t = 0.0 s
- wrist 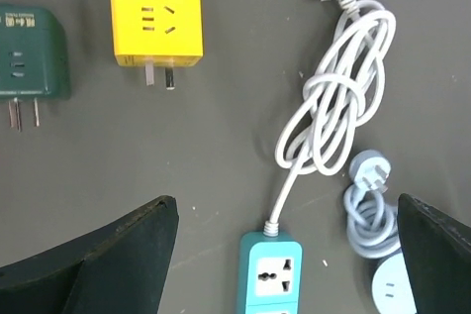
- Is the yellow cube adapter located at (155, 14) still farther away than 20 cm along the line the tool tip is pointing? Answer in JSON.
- {"value": false}
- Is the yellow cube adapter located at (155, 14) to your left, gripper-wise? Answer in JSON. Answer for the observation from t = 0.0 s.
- {"value": true}
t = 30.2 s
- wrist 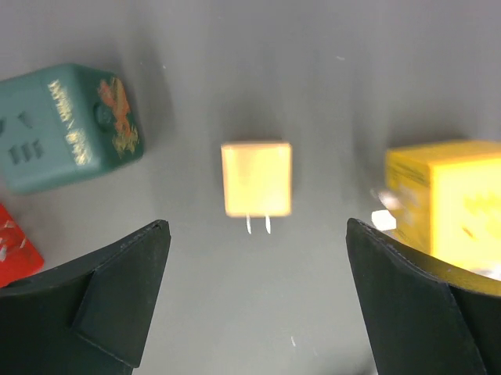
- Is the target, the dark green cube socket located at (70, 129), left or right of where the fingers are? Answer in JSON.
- {"value": "left"}
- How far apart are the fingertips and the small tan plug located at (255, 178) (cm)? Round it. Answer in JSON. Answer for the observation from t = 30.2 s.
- {"value_cm": 4}
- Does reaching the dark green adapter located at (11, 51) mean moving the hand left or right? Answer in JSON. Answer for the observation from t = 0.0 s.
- {"value": "left"}
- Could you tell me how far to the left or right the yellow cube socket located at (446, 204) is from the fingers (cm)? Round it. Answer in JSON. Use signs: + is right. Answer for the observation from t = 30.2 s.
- {"right_cm": 9}
